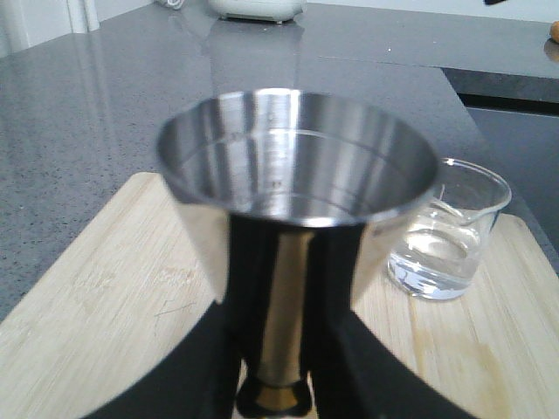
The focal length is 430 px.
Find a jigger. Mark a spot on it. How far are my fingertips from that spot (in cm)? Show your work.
Where the fingertips would meet: at (278, 314), depth ≈ 11.6 cm
Jigger: at (298, 187), depth ≈ 9.5 cm
Ahead = object depth − fingertip depth = 9.5 − 11.6 = -2.1 cm
Right of the fingertips ≈ 0.4 cm
Down from the fingertips ≈ -3.4 cm
Straight-line distance = √(ahead² + right² + down²) = √((-2.1)² + 0.4² + (-3.4)²) = 4.0 cm
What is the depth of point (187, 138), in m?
0.080
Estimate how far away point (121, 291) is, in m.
0.217
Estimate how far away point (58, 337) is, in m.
0.192
